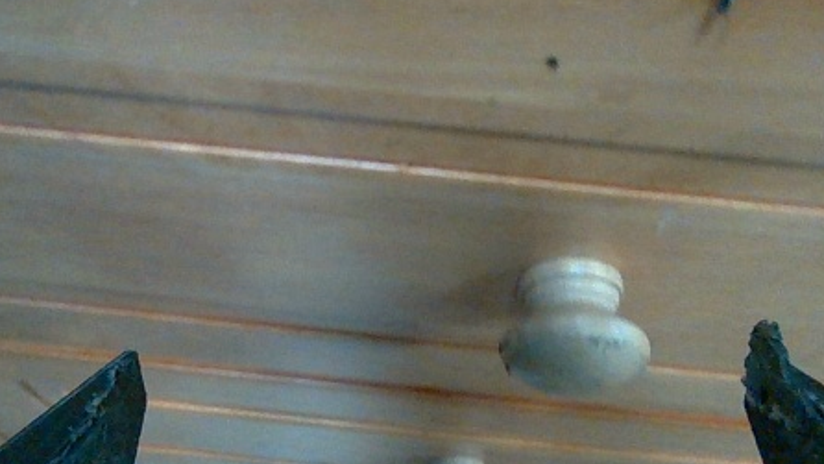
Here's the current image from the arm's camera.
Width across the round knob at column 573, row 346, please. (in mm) 19
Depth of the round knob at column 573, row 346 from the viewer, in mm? 115
